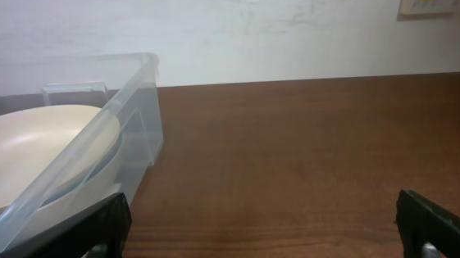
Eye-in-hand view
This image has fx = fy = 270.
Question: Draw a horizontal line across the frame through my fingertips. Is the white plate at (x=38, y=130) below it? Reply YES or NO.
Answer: NO

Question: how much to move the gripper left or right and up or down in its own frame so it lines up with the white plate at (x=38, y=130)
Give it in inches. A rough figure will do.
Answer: left: 12 in, down: 4 in

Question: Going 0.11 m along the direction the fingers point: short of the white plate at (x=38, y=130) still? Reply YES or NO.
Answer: YES

